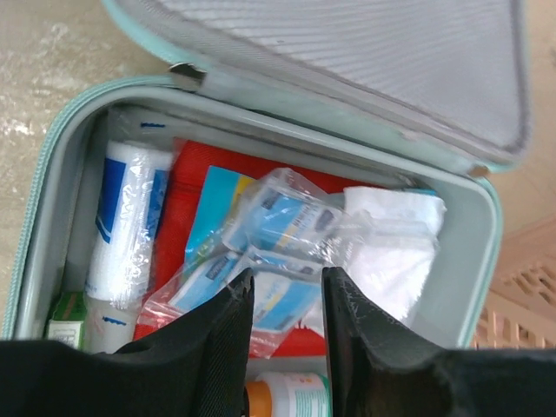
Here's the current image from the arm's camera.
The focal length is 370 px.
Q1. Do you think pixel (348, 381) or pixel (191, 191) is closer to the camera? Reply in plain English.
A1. Of pixel (348, 381) and pixel (191, 191), the lower depth value goes to pixel (348, 381).

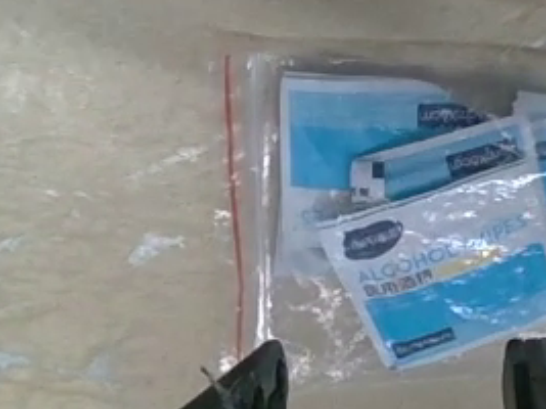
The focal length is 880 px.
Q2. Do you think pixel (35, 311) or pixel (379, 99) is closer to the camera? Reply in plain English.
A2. Of pixel (35, 311) and pixel (379, 99), the lower depth value goes to pixel (379, 99).

